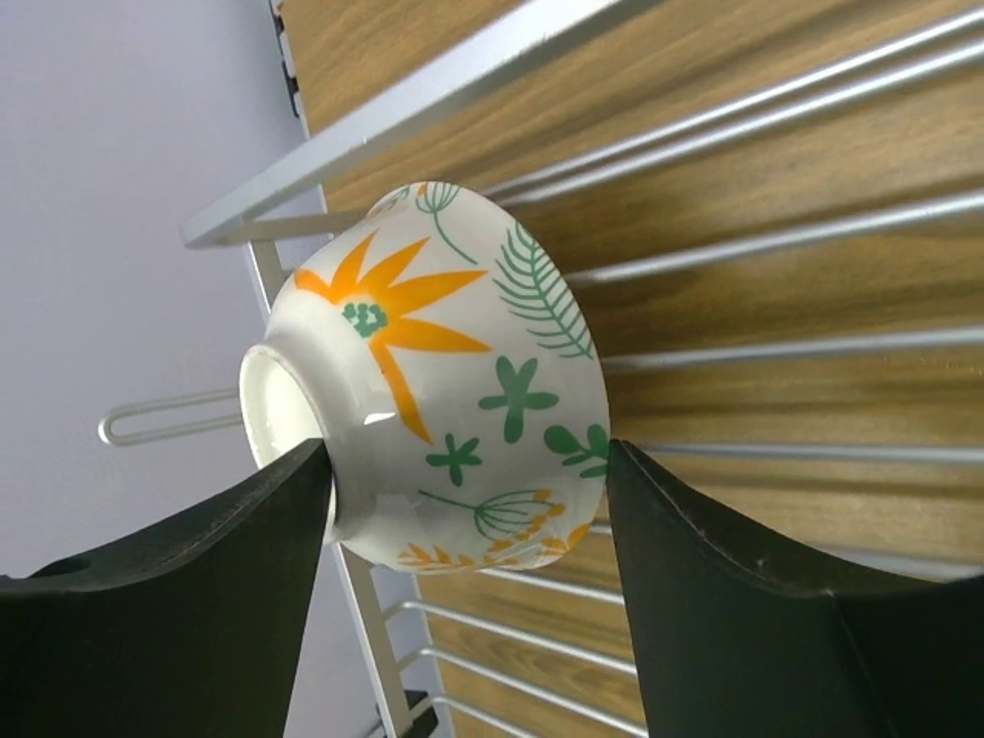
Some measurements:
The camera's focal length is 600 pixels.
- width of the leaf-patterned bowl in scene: 94 mm
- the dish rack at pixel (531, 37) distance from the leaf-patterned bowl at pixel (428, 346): 61 mm
